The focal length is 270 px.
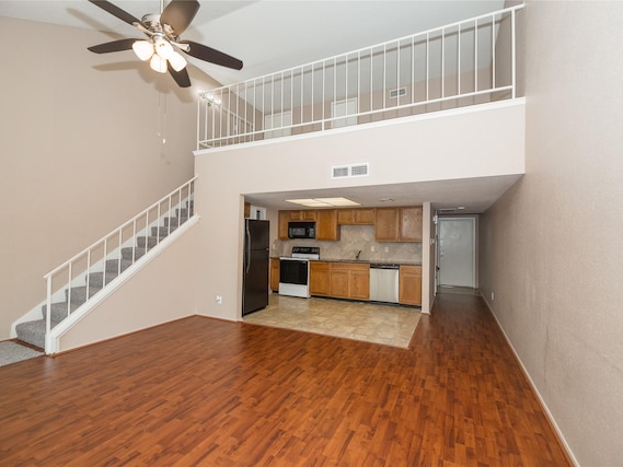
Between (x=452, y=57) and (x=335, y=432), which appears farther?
(x=452, y=57)

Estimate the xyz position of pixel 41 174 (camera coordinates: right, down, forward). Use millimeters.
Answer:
(-3673, -807, 3847)

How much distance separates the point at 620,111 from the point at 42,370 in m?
4.92

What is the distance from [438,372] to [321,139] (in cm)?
318

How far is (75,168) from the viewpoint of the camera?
417cm

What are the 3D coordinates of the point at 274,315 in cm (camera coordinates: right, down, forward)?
(-65, 149, 486)

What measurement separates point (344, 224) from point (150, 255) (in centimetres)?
400

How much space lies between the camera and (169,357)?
10.5ft

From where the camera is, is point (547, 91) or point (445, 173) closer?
point (547, 91)

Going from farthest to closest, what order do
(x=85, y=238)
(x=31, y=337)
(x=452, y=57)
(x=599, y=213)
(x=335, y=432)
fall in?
(x=452, y=57) > (x=85, y=238) > (x=31, y=337) > (x=335, y=432) > (x=599, y=213)

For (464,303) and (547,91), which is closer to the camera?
(547,91)

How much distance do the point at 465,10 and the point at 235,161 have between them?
14.4ft

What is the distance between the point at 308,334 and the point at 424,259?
2.71 metres

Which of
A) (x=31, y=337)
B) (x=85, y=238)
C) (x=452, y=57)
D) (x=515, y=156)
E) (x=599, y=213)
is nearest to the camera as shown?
(x=599, y=213)

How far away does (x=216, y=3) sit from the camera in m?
4.14

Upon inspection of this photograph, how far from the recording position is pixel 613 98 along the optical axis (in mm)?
1203

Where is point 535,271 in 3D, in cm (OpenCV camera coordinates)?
(204, 35, 230)

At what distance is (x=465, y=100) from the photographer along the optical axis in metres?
5.47

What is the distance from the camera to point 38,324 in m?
3.59

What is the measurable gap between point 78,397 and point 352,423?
92.6 inches

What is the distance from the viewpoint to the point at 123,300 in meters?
3.82

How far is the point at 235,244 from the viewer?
458 cm

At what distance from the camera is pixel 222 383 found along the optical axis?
8.56 ft
